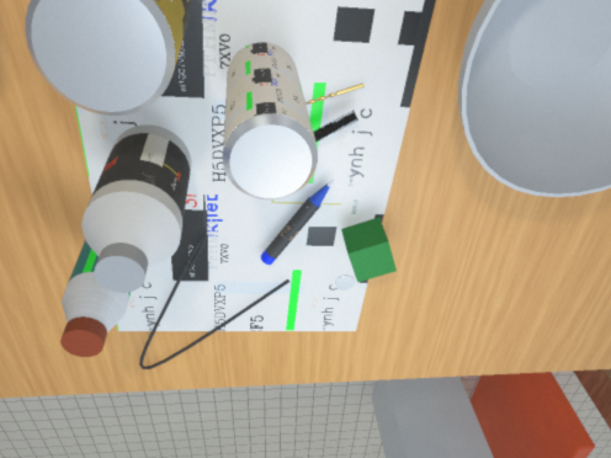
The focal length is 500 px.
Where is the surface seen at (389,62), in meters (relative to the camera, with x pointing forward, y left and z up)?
(0.386, -0.063, 0.126)

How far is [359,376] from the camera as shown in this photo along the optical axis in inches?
24.25

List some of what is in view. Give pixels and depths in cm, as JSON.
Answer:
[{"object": "bowl", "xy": [573, 72], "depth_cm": 40.4}, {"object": "can", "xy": [266, 124], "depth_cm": 26.1}, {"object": "cube", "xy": [368, 249], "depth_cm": 44.5}, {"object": "marker", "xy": [295, 225], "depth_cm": 45.2}, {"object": "bottle", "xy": [138, 206], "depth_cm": 31.4}]

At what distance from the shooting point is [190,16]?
0.351m

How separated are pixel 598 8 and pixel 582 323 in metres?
0.365

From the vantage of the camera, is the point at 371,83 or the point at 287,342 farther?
the point at 287,342

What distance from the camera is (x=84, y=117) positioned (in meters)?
0.385

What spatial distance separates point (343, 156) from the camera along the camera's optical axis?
0.430 metres

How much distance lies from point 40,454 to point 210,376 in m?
1.619

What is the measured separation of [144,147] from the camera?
0.364 meters

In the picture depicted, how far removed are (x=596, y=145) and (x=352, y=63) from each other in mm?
204

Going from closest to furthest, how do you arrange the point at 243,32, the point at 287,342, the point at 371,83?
the point at 243,32
the point at 371,83
the point at 287,342

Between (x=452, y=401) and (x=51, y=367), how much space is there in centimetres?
125.1

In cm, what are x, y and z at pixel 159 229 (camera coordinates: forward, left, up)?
(32.0, 9.5, 0.0)

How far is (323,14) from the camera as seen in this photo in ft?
1.183

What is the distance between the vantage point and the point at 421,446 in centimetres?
137.8

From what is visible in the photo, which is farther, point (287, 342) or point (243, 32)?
point (287, 342)

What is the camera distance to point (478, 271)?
52.8cm
